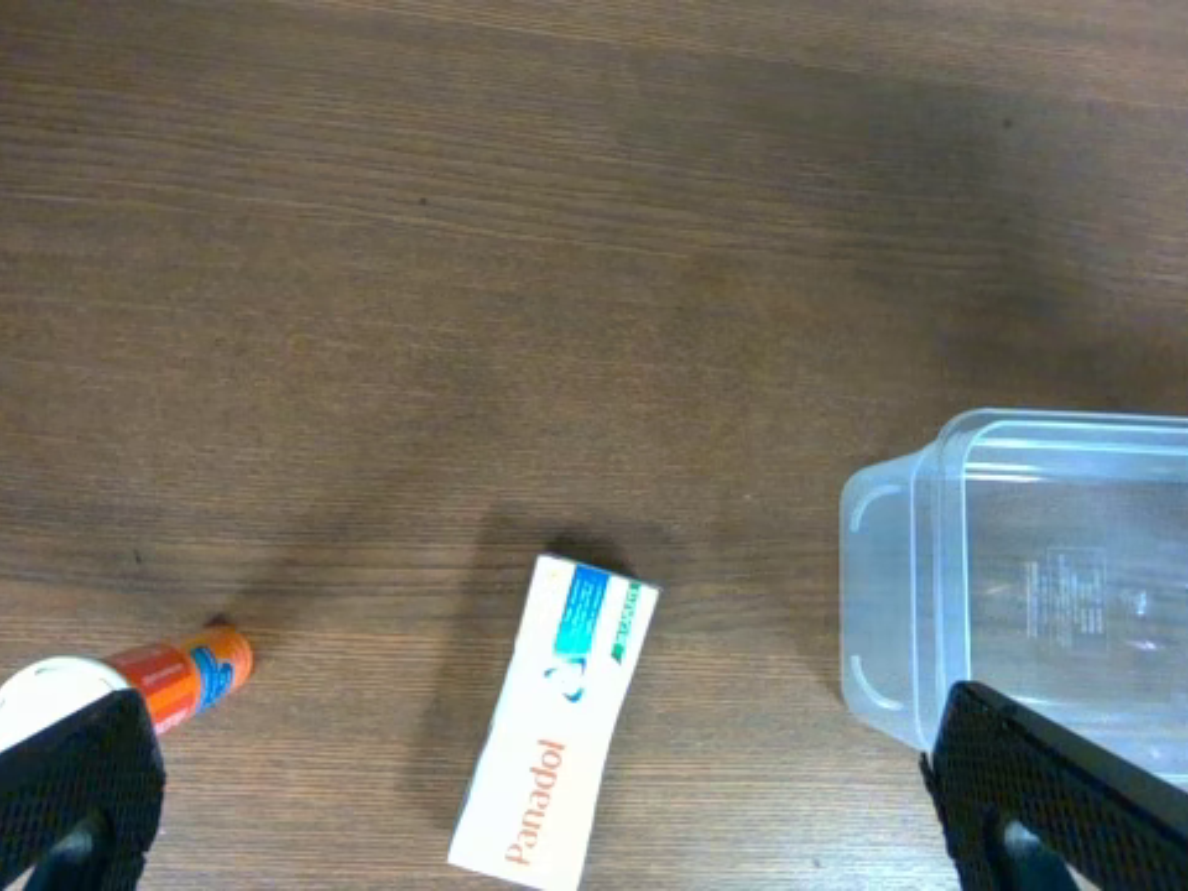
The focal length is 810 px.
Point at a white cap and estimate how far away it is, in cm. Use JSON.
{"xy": [65, 681], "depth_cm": 19.1}
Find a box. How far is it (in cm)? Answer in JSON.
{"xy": [520, 837], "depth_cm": 30.0}
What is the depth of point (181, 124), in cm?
35.6
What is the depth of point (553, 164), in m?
0.373
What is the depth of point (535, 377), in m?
0.357
